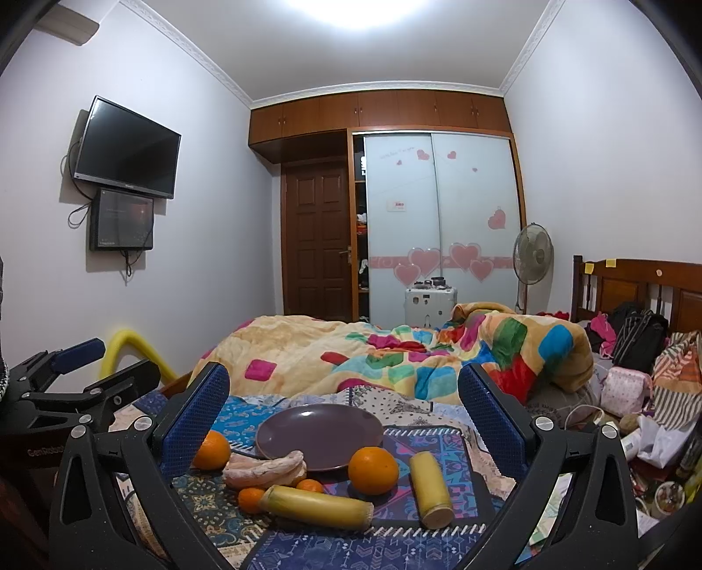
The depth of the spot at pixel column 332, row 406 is 47 cm.
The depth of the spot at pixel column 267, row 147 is 242 cm.
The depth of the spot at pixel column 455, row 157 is 201 cm.
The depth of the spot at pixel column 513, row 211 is 195 cm.
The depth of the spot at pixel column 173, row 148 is 125 cm.
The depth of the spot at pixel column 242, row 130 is 219 cm.
